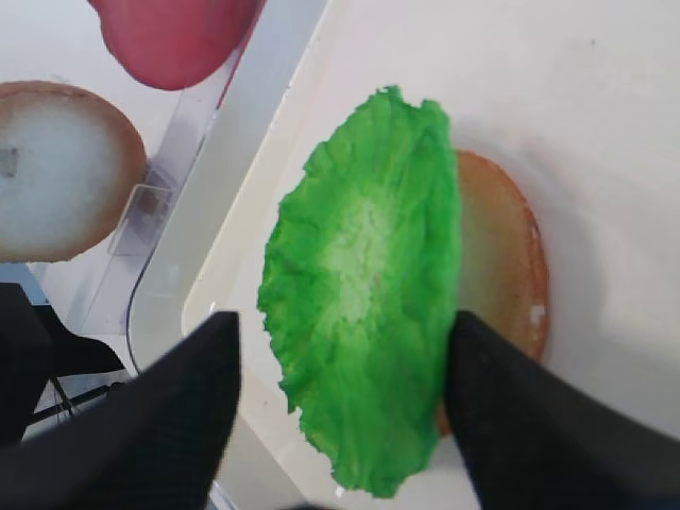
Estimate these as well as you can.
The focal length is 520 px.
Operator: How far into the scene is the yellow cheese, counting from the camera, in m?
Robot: I don't see the yellow cheese anywhere in the frame.
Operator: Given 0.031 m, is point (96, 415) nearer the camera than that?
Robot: No
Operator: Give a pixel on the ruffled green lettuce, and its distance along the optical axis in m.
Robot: (367, 276), 0.131 m
